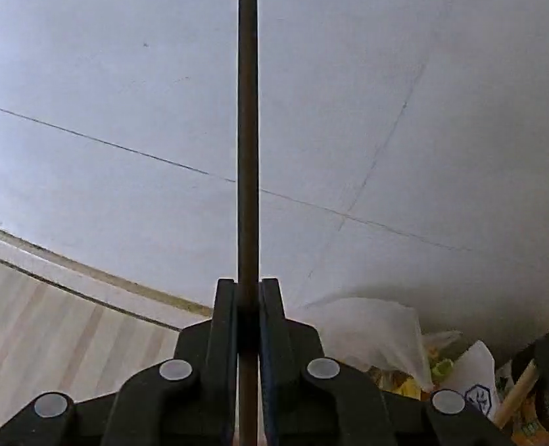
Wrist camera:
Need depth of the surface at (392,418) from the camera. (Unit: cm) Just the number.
7.1
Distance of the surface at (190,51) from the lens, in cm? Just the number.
24.4
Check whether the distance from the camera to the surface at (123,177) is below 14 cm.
nope
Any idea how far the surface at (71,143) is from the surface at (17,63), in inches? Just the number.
3.4
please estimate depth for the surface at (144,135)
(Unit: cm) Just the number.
29.4
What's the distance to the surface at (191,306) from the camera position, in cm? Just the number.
43.2
